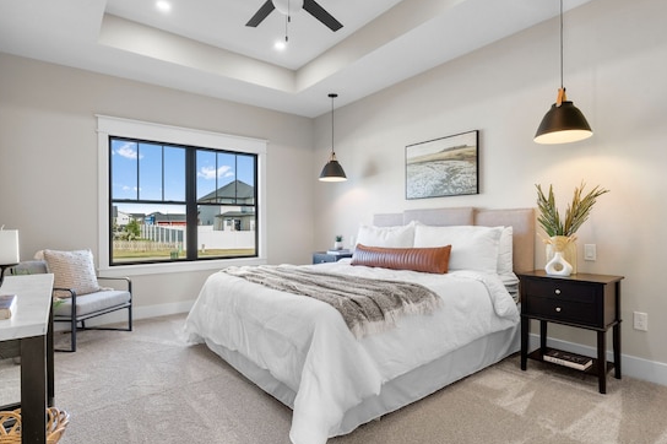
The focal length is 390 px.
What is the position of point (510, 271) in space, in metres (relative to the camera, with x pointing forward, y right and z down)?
(3.24, 1.54, 0.43)

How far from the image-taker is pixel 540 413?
2183 millimetres

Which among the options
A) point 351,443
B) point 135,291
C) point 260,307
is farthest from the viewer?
point 135,291

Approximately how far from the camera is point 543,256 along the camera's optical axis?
3223 millimetres

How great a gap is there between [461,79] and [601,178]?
5.58ft

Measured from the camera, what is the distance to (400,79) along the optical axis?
4.51 m

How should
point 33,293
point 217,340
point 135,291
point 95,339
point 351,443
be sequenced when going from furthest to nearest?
point 135,291 → point 95,339 → point 217,340 → point 351,443 → point 33,293

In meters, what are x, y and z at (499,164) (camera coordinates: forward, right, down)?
(3.57, 1.58, -0.54)

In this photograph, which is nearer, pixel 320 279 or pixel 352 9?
pixel 320 279

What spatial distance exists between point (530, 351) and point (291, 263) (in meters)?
3.56

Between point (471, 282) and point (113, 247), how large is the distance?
404 centimetres

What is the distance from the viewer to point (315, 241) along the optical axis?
606cm

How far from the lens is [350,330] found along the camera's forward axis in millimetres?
2059

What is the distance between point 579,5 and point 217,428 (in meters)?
3.97

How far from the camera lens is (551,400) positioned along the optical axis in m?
2.35

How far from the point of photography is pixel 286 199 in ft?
19.1

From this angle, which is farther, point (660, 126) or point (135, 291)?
point (135, 291)

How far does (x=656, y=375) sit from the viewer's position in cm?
256

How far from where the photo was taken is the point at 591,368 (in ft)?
8.42

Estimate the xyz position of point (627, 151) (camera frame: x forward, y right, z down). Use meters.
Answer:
(2.72, 2.16, -0.52)

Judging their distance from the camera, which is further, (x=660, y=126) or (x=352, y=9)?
(x=352, y=9)

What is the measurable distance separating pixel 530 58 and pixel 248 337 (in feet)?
10.8

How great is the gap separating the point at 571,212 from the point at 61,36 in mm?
4596
